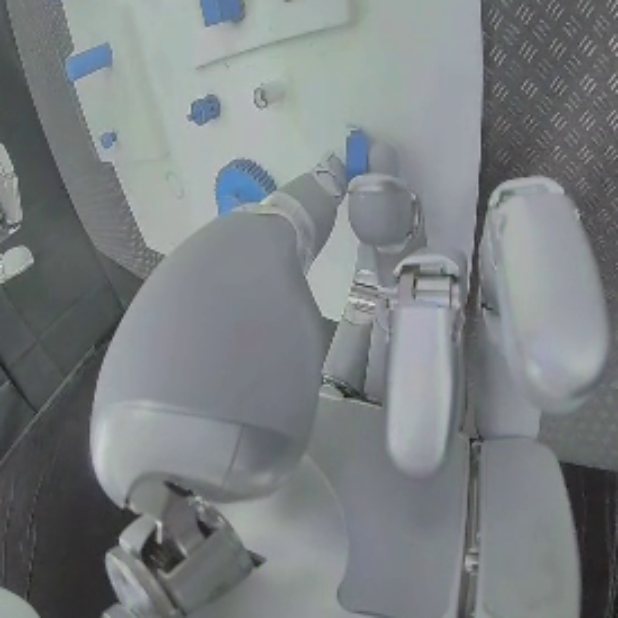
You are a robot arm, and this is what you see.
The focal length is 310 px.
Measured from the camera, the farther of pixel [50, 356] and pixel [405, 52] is pixel [50, 356].
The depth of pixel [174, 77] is 6.6 inches.
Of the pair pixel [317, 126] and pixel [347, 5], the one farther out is pixel [317, 126].
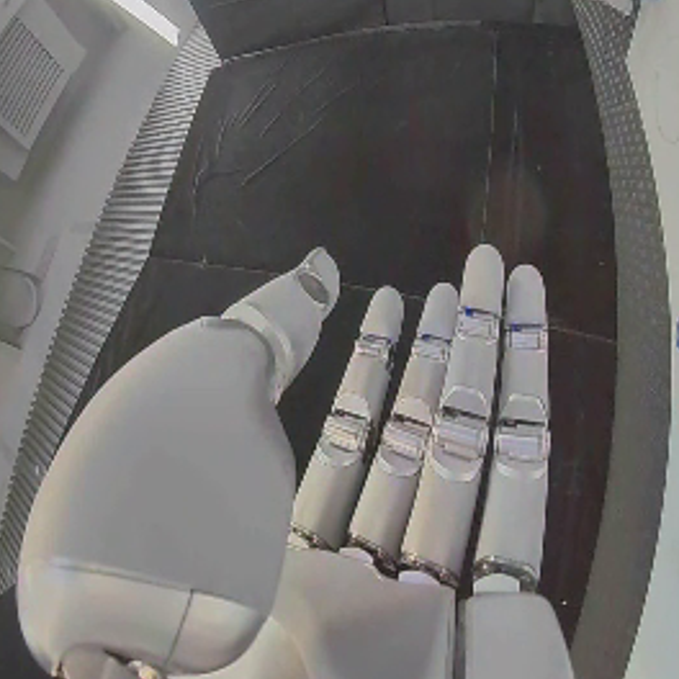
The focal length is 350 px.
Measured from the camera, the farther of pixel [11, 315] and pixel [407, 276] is pixel [11, 315].
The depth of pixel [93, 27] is 55.7 inches.
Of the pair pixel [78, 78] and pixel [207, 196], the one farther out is pixel [78, 78].
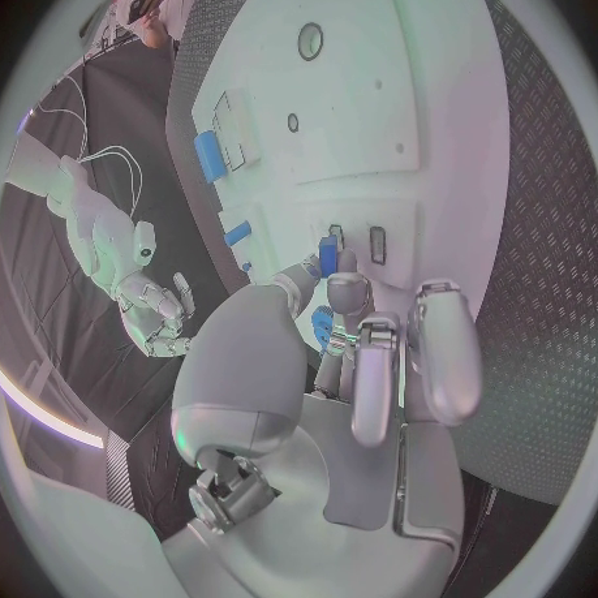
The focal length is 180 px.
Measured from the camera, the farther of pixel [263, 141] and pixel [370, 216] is pixel [263, 141].
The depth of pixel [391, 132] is 2.7 inches.
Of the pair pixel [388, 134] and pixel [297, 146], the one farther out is pixel [297, 146].
